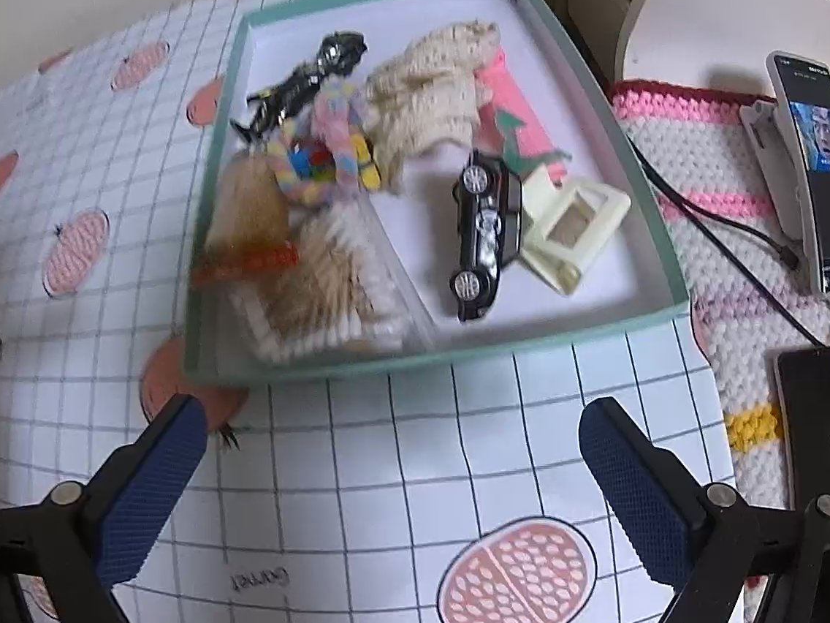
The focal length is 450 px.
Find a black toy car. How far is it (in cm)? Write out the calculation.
Position in the image: (481, 238)
Edges: (483, 317), (489, 154)
Size in pixels = √((489 − 483)² + (317 − 154)²) = 163 px
Real size ≈ 6.8 cm
Distance from the camera = focal length × real size / size in pixels = 450 × 6.8 / 163 = 18.8 cm
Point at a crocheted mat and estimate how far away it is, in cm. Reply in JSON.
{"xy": [703, 197], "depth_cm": 23.6}
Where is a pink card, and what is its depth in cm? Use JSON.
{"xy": [517, 110], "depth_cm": 22.4}
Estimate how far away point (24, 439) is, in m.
0.20
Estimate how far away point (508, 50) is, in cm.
29.2
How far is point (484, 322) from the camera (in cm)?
20.6
